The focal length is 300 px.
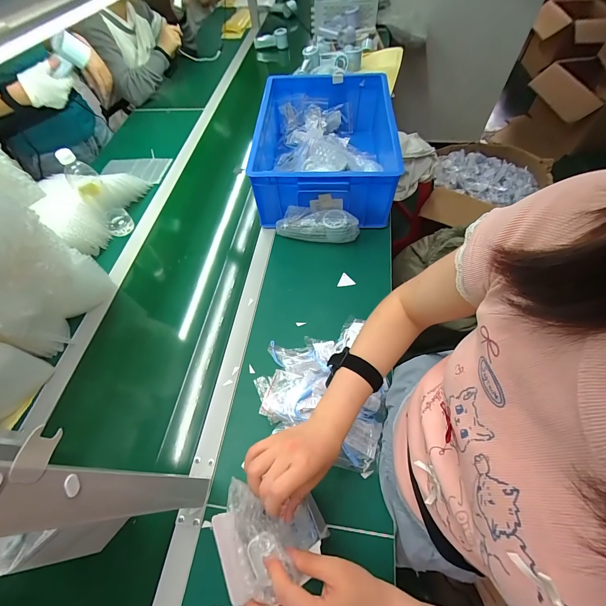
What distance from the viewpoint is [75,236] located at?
69.4cm

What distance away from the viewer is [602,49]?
1.682 meters

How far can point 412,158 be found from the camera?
3.523ft

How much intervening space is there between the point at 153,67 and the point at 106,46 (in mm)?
169

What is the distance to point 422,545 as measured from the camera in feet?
1.319

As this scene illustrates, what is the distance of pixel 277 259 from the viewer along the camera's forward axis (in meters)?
0.701

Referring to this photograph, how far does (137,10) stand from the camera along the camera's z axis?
3.935 feet

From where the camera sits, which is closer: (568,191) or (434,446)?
(568,191)

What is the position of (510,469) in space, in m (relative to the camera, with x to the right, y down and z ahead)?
(0.141, 0.113, 0.198)

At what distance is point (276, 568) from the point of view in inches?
10.38

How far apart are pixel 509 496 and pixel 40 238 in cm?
70.6

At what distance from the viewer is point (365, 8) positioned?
45.35 inches

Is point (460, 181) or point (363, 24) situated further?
point (460, 181)

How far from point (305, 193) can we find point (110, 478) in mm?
609

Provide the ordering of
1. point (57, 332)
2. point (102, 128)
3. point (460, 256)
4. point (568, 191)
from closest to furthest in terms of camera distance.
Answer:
point (568, 191), point (460, 256), point (57, 332), point (102, 128)

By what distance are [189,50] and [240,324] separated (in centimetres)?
155.7

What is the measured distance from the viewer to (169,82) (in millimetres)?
1252

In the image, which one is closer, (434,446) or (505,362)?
(505,362)

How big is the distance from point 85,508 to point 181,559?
0.303 metres

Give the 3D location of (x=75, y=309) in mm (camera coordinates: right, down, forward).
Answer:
(-502, 14, 658)

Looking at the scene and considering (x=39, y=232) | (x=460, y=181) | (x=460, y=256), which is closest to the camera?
(x=460, y=256)

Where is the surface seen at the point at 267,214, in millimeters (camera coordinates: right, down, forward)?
(-91, -224, 759)

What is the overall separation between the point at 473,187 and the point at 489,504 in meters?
1.431
